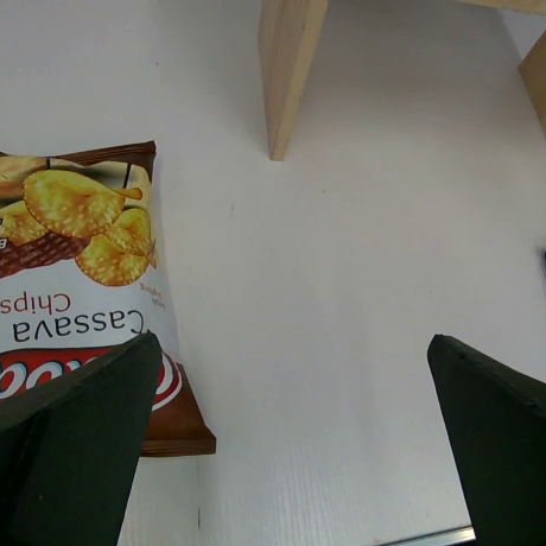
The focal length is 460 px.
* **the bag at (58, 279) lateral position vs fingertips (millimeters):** left: 170
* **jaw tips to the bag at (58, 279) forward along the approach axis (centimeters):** 13
